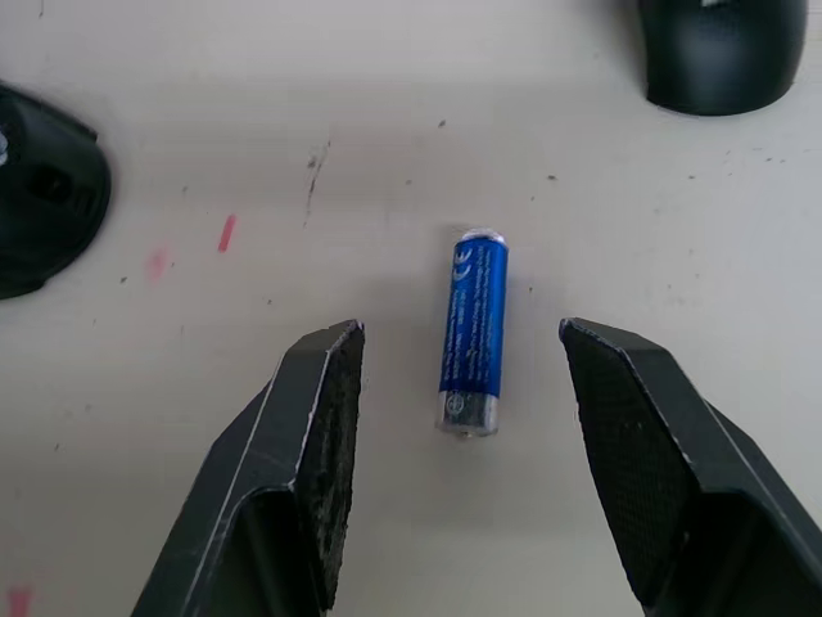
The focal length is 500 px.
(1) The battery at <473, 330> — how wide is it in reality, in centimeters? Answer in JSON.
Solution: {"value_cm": 1.3}
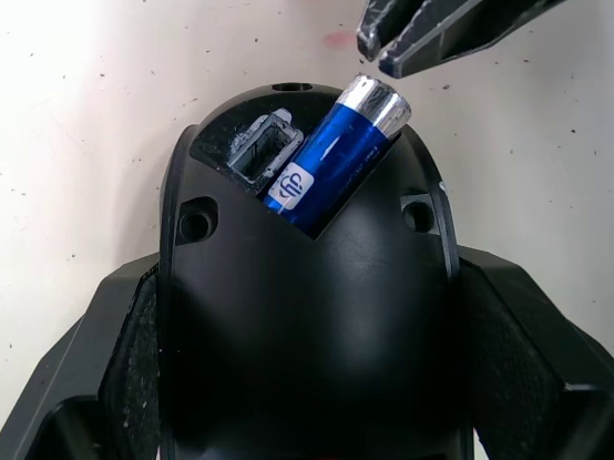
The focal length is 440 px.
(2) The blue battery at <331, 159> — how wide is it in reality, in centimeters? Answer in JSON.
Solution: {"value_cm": 1.2}
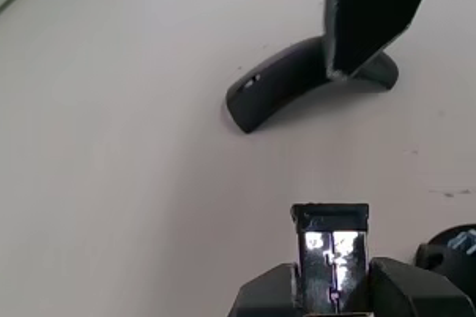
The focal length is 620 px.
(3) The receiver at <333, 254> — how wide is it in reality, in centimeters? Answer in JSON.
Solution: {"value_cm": 1.1}
